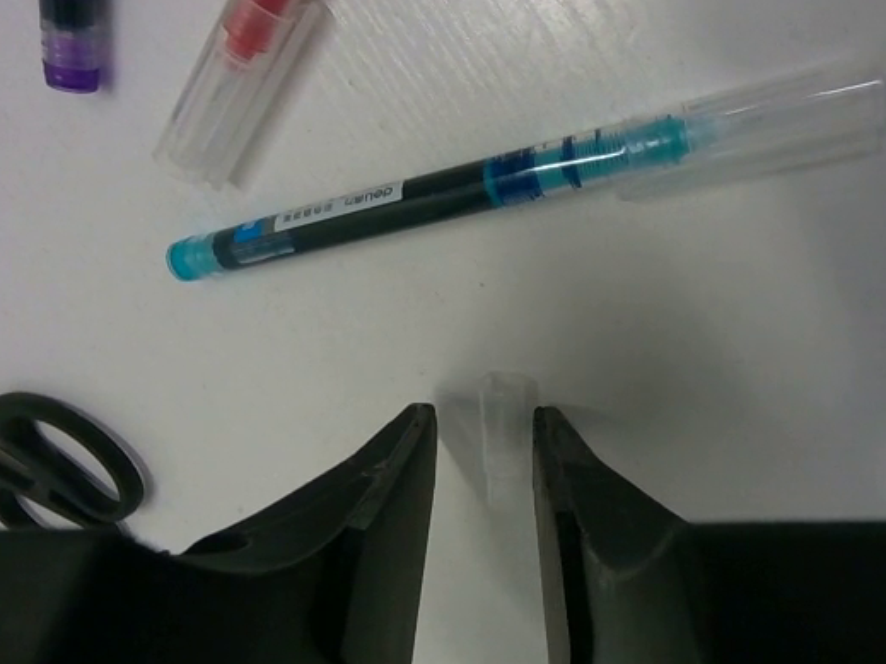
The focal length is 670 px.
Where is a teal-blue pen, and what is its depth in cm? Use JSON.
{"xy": [813, 116], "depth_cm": 11.0}
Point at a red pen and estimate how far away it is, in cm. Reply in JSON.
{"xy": [258, 34], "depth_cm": 12.1}
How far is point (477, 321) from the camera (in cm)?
14.2
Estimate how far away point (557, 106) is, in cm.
11.9
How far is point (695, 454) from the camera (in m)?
0.14
